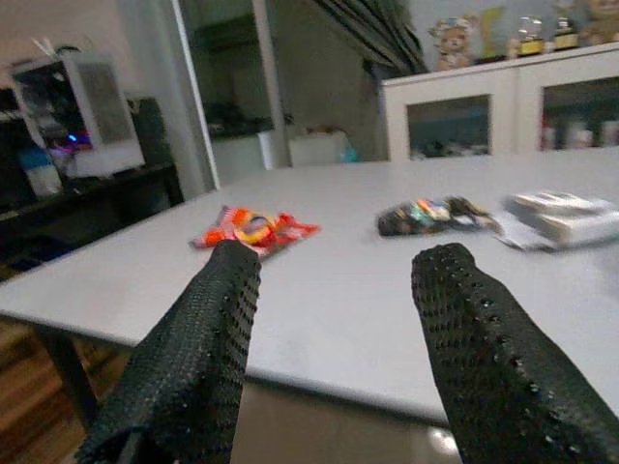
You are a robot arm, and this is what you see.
How far is the surface at (x=497, y=69) from me, looking through this camera?
(A) 1.010 m
(B) 0.149 m
(C) 0.282 m
(D) 0.534 m
(A)
How far is the red snack wrapper located at (x=253, y=229) from me, looking through this camera?
(A) 0.313 m
(B) 0.852 m
(C) 0.516 m
(C)
How far is the dark wrapper located at (x=426, y=214) from me, looking through this camera?
(A) 0.445 m
(B) 0.207 m
(C) 0.955 m
(D) 0.097 m
(A)
How far is the surface at (x=197, y=277) from me, looking through this camera?
(A) 0.035 m
(B) 0.053 m
(C) 0.079 m
(C)
How far is the surface at (x=499, y=140) from me, looking through this camera?
(A) 0.749 m
(B) 1.075 m
(B)
How far is the surface at (x=0, y=311) from me, looking through this camera?
(A) 0.266 m
(B) 0.458 m
(B)
Is it the case that the surface at (x=276, y=270) is closer to the camera than the surface at (x=250, y=262)?
(A) Yes
(B) No
(B)
